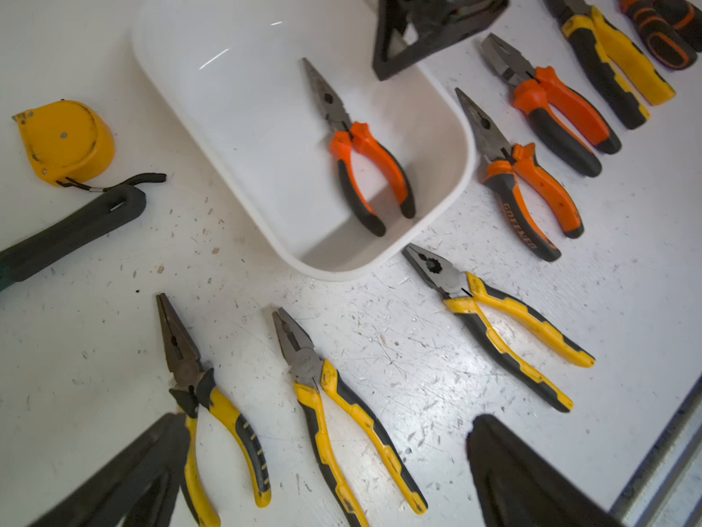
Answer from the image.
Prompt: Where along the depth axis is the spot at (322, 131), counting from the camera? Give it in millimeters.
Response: Estimated at 268 millimeters.

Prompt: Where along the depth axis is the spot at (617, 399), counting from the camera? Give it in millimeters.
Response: Estimated at 272 millimeters.

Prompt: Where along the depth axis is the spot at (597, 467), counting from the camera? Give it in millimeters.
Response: Estimated at 260 millimeters.

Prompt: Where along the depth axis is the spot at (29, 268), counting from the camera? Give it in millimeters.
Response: Estimated at 202 millimeters.

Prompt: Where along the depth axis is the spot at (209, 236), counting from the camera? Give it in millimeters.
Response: Estimated at 238 millimeters.

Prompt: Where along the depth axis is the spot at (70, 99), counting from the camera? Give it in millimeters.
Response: Estimated at 238 millimeters.

